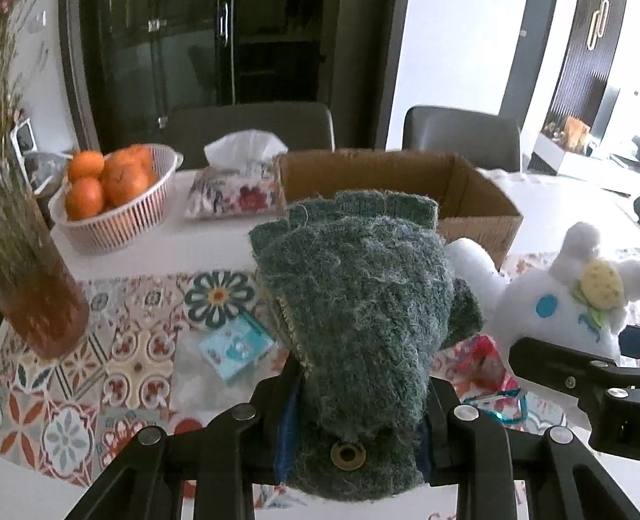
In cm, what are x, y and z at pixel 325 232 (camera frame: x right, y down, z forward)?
(0.2, -1.0, 11.4)

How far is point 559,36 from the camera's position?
1655 millimetres

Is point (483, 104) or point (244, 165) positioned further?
point (483, 104)

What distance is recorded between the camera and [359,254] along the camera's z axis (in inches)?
4.08

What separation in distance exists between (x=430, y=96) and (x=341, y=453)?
1.580 m

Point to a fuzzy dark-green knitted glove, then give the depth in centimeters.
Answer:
(358, 302), 9.0 centimeters

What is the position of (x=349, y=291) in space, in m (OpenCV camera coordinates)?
(0.009, 0.009, 0.094)

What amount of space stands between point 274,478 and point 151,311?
371 mm

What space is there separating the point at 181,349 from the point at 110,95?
5.142 feet

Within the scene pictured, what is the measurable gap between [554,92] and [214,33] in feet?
8.585

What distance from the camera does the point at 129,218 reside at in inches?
17.12

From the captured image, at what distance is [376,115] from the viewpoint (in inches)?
56.55

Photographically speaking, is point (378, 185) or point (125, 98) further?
point (125, 98)

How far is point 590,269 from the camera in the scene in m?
0.112

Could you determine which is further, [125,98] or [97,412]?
[125,98]

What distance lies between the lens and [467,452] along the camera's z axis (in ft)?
0.200

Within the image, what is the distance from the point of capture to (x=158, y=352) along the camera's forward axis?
0.330 metres

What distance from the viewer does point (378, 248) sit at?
10.5 cm
